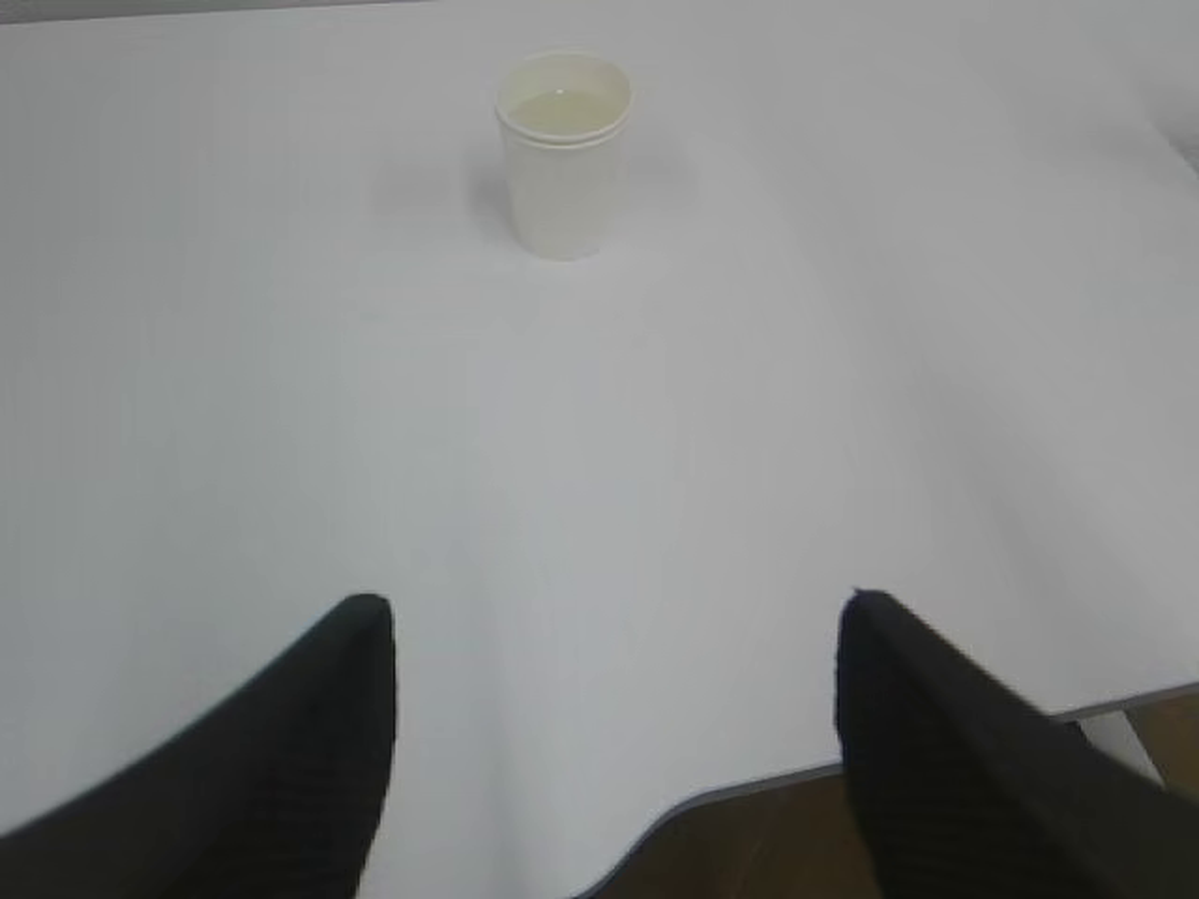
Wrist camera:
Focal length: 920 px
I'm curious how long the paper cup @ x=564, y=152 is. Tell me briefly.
The span of the paper cup @ x=564, y=152 along its longest direction is 10.5 cm.
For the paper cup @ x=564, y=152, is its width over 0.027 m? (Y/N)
Y
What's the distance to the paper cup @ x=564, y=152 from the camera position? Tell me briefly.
Relative to the camera, the paper cup @ x=564, y=152 sits at a depth of 43.9 cm.
